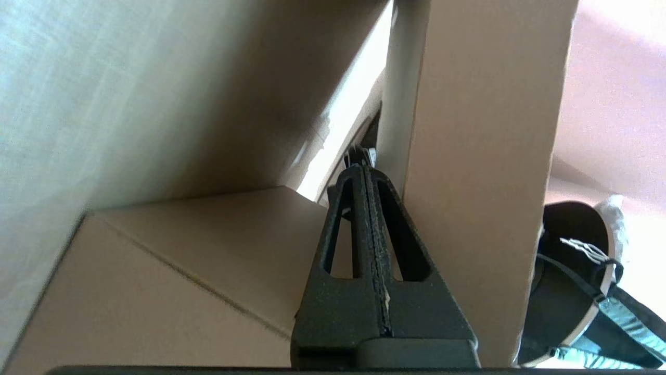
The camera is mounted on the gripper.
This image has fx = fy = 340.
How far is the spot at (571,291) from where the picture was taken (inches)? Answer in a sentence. The camera's distance to the spot at (571,291) comes out to 30.2 inches.
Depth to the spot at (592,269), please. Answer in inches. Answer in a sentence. The camera sees the spot at (592,269) at a depth of 29.6 inches.
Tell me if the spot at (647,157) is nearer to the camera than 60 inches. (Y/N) Y
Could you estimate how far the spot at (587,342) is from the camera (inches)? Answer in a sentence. Judging by eye, the spot at (587,342) is 30.1 inches from the camera.
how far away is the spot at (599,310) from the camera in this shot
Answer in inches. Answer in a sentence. From the lens, the spot at (599,310) is about 28.9 inches away.
